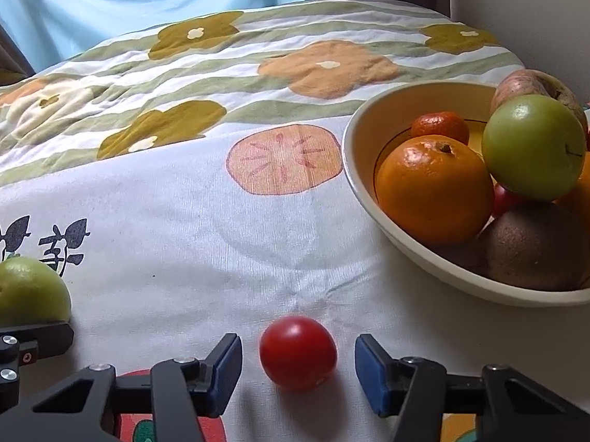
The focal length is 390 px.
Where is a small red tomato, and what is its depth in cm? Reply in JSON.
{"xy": [297, 353], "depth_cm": 14.3}
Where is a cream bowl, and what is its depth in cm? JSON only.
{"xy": [360, 160], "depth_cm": 21.6}
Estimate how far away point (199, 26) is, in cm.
95.8
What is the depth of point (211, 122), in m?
0.62
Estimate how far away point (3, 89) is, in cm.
92.6
